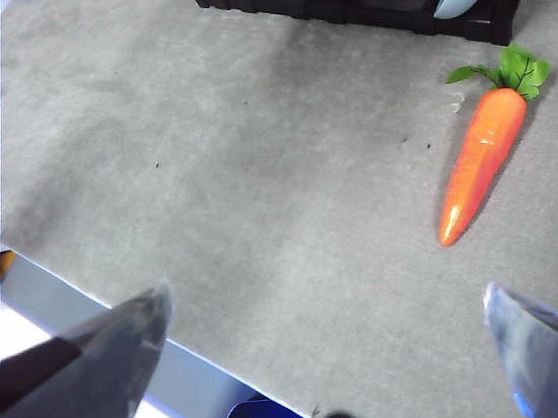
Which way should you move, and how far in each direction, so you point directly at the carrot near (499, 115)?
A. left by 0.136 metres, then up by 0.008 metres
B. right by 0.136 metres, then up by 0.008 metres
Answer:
B. right by 0.136 metres, then up by 0.008 metres
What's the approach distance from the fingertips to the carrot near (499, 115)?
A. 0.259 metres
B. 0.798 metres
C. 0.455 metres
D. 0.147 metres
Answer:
A. 0.259 metres
